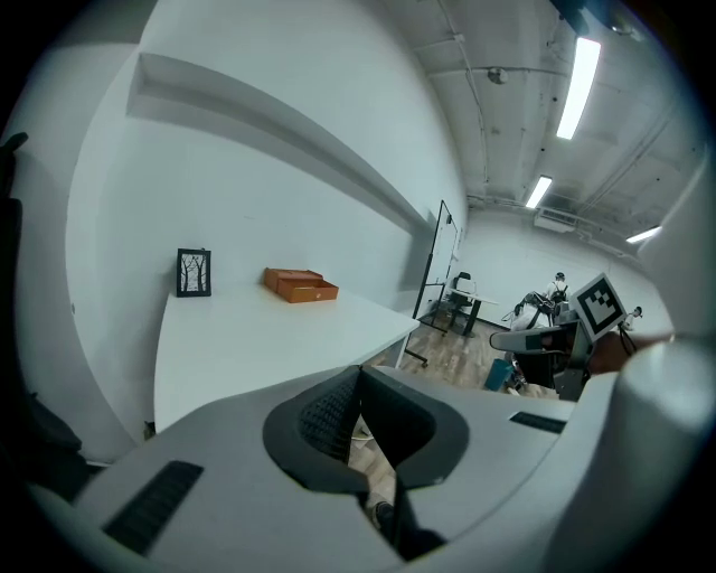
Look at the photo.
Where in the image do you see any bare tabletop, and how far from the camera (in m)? (258,335), 0.40 metres
